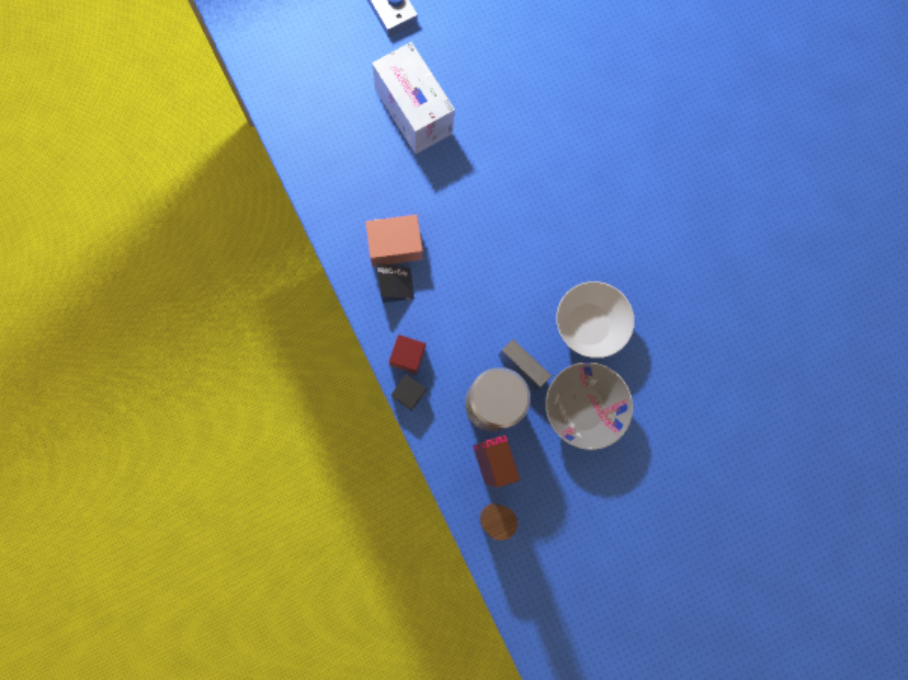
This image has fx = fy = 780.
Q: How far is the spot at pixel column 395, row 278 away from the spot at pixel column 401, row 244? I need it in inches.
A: 2in
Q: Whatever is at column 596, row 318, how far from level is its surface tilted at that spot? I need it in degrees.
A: 0°
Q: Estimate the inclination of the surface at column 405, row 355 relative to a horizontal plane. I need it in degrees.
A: 1°
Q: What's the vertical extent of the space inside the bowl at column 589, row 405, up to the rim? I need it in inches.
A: 2in
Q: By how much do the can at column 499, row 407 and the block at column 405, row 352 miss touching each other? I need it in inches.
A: 3in
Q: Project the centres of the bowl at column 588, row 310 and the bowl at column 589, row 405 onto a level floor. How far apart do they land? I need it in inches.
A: 5in
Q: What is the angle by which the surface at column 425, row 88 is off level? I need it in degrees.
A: 0°
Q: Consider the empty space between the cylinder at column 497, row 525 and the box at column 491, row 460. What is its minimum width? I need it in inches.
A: 1in
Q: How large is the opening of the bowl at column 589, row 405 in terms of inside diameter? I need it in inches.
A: 4in
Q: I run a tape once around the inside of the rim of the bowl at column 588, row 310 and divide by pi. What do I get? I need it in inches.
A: 4in
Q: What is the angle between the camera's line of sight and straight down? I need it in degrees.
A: 9°
